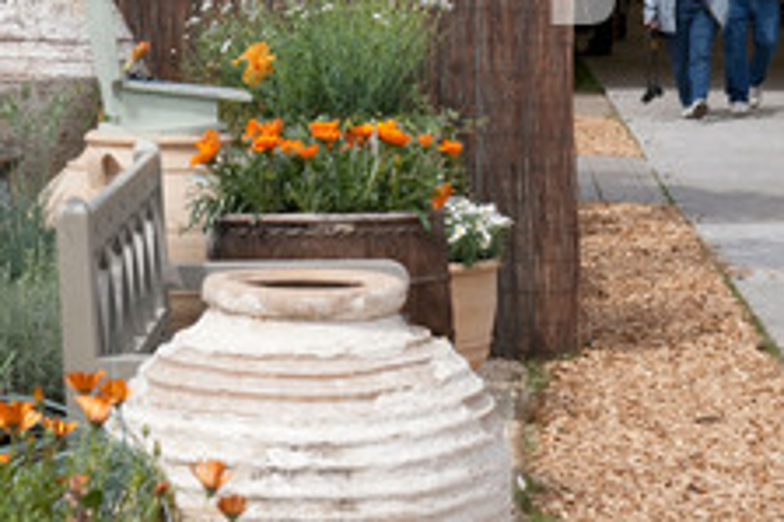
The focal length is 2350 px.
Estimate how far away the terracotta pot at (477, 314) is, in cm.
675.4
